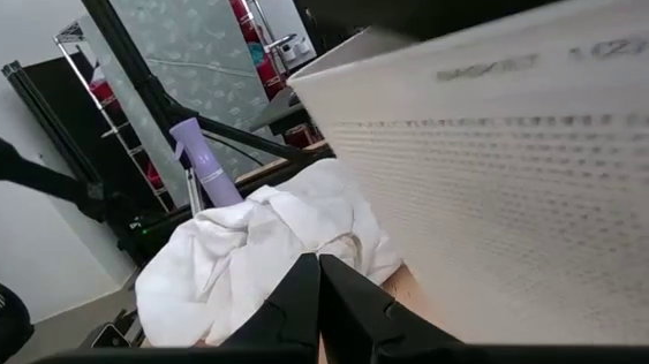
the white garment at (x=206, y=281) position wrt fingertips: left by 3.8 inches, down by 6.8 inches and forward by 10.7 inches
